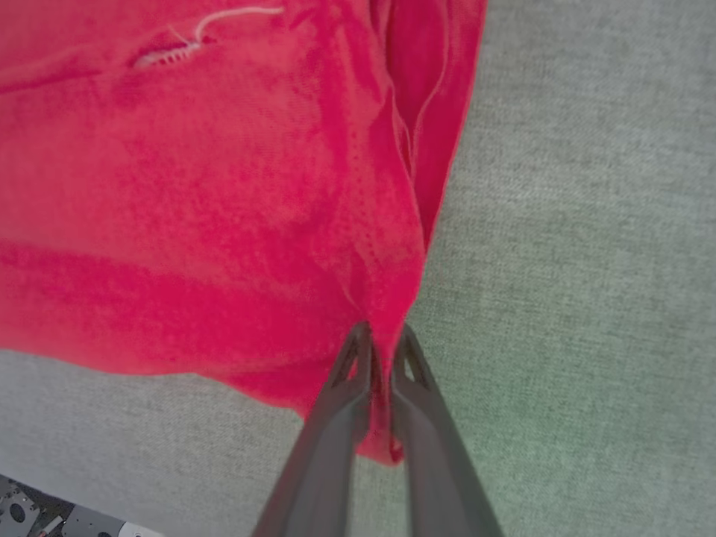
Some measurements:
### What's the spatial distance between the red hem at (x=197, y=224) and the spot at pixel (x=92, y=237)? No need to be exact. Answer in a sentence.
The distance is about 0.04 m.

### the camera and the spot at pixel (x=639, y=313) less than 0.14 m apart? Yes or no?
yes

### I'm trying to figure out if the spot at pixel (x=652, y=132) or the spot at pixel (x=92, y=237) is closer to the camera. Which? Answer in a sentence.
That's the spot at pixel (x=652, y=132).

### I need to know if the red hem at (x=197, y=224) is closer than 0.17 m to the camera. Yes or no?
yes

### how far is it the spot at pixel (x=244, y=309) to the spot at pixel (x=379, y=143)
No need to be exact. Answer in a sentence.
They're about 0.06 m apart.

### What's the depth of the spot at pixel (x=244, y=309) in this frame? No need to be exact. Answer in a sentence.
The camera is 0.11 m from the spot at pixel (x=244, y=309).

